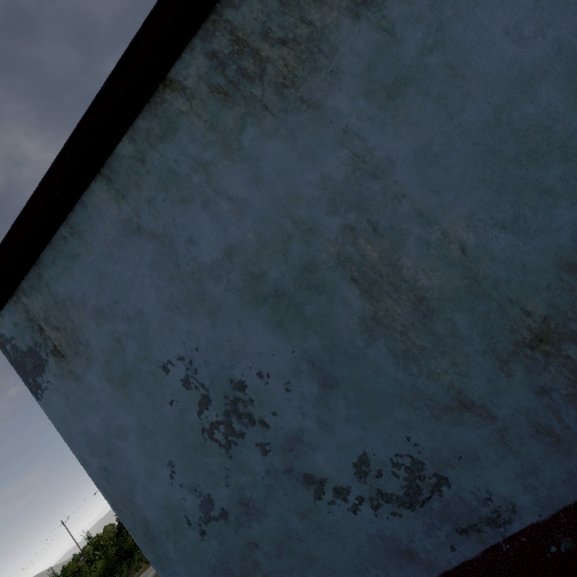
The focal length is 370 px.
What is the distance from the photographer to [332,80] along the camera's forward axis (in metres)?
1.87

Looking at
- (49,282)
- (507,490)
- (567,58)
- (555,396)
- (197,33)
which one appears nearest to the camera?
(567,58)

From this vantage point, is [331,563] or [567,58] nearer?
[567,58]

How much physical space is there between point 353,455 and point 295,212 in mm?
1413

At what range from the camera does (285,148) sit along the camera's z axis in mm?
2005

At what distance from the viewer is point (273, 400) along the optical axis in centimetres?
226

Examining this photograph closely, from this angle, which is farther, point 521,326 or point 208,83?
point 208,83

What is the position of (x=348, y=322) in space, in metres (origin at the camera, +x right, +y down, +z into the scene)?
(0.33, 0.18, 2.03)

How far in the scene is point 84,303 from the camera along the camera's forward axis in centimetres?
265

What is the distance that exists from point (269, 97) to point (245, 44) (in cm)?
34

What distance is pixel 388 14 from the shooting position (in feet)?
5.69

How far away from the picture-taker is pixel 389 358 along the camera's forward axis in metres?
1.99

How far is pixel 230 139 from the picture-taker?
2106mm

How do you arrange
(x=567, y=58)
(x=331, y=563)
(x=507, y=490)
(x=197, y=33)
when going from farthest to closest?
(x=331, y=563) → (x=197, y=33) → (x=507, y=490) → (x=567, y=58)

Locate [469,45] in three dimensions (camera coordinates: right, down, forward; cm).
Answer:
(86, -115, 164)

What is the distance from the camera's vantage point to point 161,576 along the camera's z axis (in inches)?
108

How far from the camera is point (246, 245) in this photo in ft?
7.12

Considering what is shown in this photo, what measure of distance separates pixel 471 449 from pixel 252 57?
94.9 inches

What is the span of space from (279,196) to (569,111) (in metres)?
1.41

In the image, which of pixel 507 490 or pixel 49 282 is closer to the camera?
pixel 507 490

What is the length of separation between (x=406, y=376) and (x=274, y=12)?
82.8 inches

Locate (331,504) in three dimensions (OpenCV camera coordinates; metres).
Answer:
(0.25, 1.25, 2.23)

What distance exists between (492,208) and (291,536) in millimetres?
2216
